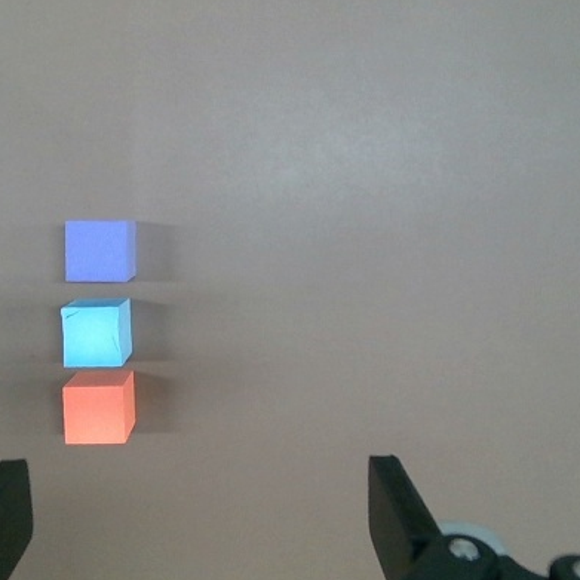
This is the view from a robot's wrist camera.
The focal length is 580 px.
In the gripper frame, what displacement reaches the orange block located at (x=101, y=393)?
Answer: Move the gripper 123 millimeters to the left, 123 millimeters down and 403 millimeters forward.
